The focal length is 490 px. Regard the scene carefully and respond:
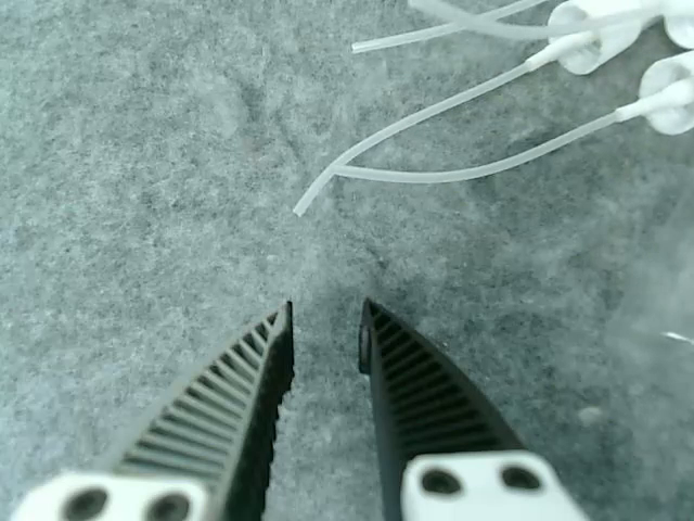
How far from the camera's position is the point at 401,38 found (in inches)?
6.37

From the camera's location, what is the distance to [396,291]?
0.481 ft

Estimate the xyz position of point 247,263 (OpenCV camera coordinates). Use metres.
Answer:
(-0.031, -0.001, 0.152)

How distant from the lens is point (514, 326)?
0.142 meters

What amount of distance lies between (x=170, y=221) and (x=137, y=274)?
0.064 feet

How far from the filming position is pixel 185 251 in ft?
0.507

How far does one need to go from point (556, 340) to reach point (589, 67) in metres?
0.084

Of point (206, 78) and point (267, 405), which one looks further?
point (206, 78)

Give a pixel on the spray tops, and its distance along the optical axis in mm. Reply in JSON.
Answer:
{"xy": [614, 42], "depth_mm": 146}

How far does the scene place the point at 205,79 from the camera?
16.5cm

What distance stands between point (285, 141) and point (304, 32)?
0.040m

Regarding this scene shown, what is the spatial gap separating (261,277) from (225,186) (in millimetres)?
33

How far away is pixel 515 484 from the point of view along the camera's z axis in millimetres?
74

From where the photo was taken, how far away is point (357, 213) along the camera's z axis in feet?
0.499

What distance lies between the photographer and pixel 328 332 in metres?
0.146

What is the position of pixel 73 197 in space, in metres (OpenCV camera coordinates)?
(-0.089, -0.022, 0.161)

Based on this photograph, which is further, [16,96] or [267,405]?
[16,96]
